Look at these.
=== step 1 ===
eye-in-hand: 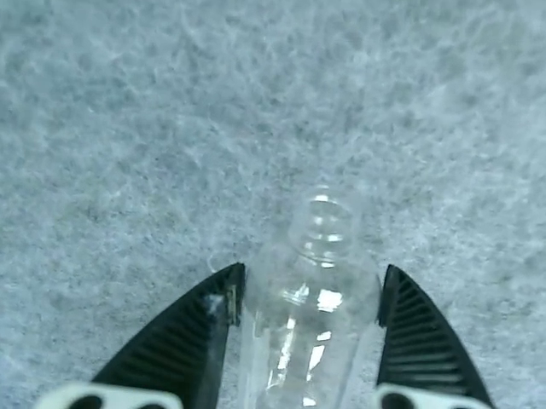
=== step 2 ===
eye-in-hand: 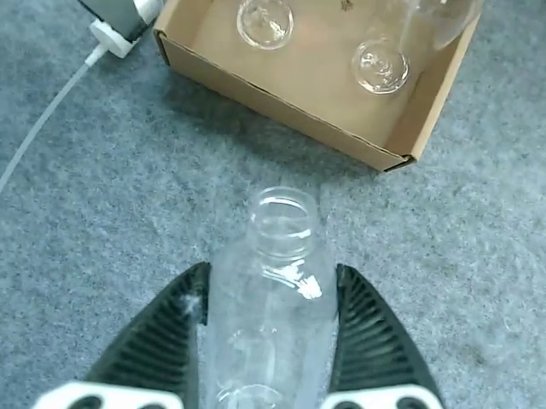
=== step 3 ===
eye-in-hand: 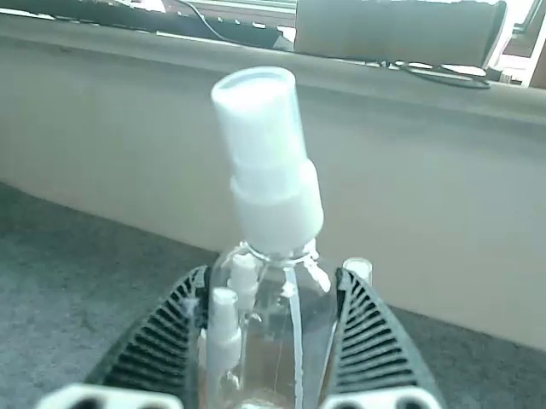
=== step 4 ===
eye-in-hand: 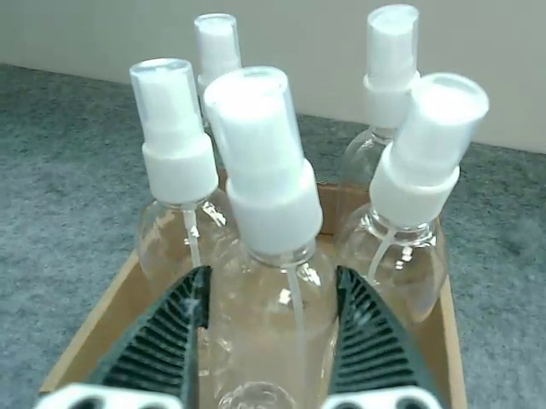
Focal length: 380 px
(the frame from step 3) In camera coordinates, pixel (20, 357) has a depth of 31.7 cm.
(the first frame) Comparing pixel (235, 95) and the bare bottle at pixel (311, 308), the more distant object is the bare bottle at pixel (311, 308).
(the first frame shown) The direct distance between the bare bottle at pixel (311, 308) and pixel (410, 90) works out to 7.8 cm.
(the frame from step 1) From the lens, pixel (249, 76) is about 10.5 cm away.
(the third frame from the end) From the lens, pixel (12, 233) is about 21.5 cm away.
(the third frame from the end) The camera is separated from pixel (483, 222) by 24.8 cm.
